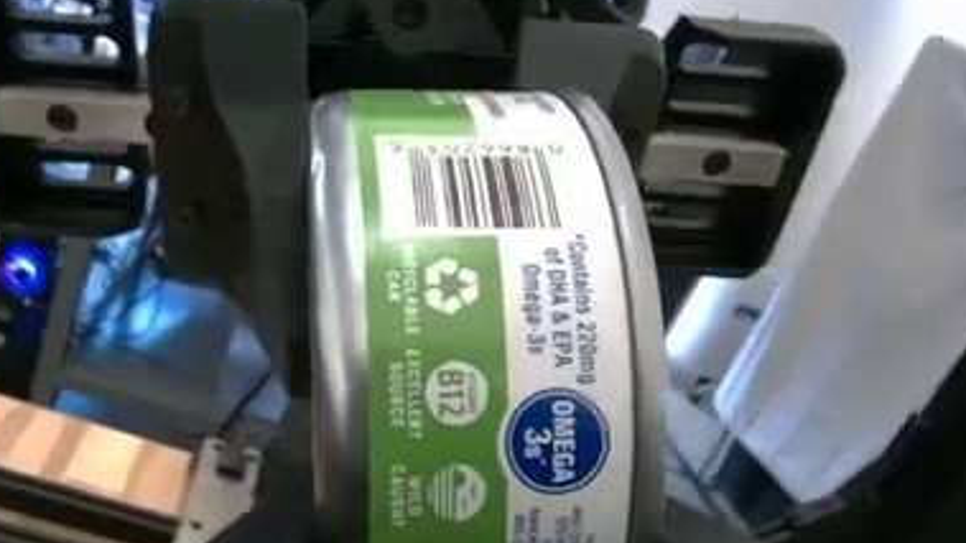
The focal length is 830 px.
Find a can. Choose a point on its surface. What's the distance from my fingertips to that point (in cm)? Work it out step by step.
Where the fingertips would meet: pixel (456, 512), depth ≈ 11.0 cm
Can: pixel (488, 424), depth ≈ 7.9 cm
Forward = object depth - fingertip depth = 7.9 - 11.0 = -3.1 cm
Right of the fingertips ≈ 0.0 cm
Down from the fingertips ≈ -1.4 cm
Distance = √(forward² + right² + down²) = √((-3.1)² + 0.0² + (-1.4)²) = 3.4 cm
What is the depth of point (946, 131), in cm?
250.1
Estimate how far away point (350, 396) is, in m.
0.079
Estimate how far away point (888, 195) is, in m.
2.637
